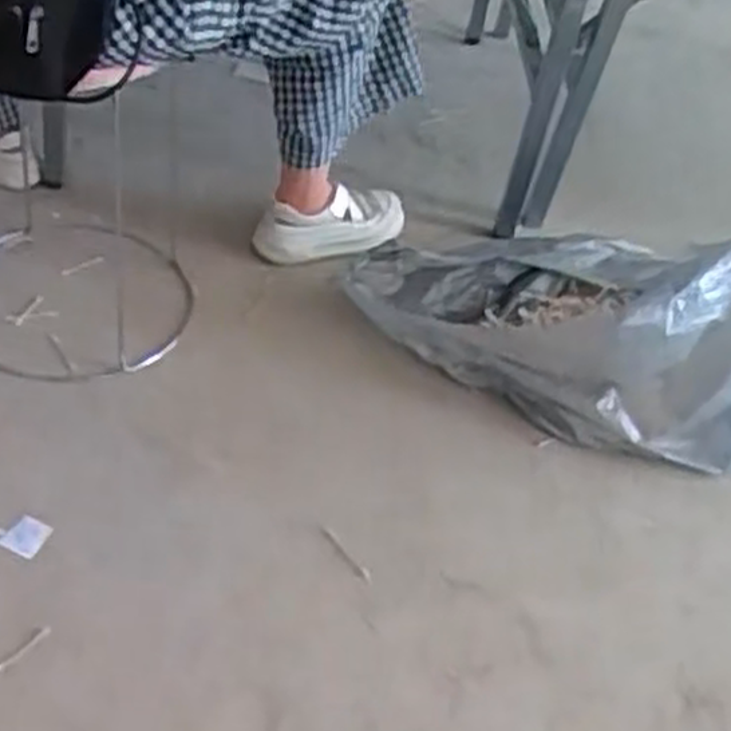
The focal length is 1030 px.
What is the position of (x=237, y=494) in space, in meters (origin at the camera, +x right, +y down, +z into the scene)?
(-0.151, 0.152, 1.190)

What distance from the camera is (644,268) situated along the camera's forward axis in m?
1.467

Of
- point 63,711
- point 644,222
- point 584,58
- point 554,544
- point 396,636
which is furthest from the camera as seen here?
point 644,222

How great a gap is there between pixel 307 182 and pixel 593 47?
1.462ft

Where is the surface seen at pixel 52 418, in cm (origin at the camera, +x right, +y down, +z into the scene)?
(-39.3, 6.7, 124.7)

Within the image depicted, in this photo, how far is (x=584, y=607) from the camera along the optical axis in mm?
1162

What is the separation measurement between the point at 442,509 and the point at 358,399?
192mm

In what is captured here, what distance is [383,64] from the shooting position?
140.8 centimetres

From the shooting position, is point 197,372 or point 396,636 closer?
point 396,636

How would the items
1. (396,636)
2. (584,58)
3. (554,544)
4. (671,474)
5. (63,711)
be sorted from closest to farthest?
1. (63,711)
2. (396,636)
3. (554,544)
4. (671,474)
5. (584,58)

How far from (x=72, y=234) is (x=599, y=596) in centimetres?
91.0

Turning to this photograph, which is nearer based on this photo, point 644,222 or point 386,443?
point 386,443

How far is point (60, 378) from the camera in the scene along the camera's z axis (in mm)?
1305

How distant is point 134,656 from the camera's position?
1025 millimetres

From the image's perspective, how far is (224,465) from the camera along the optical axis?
1214 mm

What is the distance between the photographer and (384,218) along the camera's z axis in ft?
5.271

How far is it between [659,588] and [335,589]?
0.371 metres

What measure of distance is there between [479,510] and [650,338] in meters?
0.290

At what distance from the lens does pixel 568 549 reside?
3.995 ft

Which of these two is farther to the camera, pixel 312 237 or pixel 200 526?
pixel 312 237

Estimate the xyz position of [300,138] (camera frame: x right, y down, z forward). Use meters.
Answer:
(-0.093, -0.314, 1.435)

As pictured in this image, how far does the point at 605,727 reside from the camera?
3.480 ft

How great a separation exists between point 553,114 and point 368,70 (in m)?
0.320
